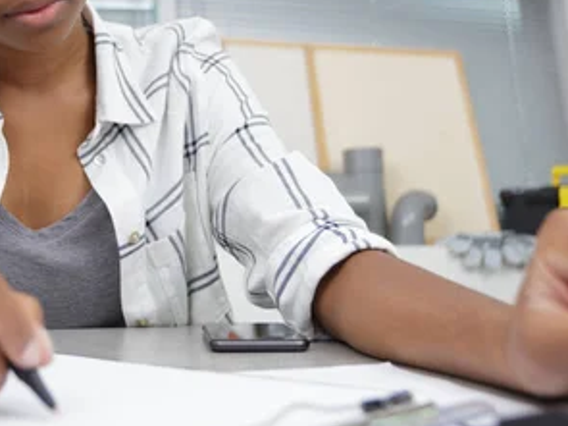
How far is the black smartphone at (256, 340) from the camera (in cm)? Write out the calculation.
Edges: (204, 338), (307, 338)
True size across the view ≈ 8.0 cm
Size in the image = 307 − 204 = 103 px
Focal length ≈ 840 px
Depth = focal length × true size ÷ size in the image = 840 × 8.0 ÷ 103 = 65.2 cm
